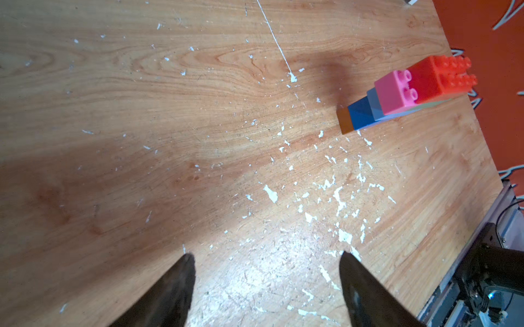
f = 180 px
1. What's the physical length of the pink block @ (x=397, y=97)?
~0.035 m
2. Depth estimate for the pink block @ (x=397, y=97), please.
~0.164 m
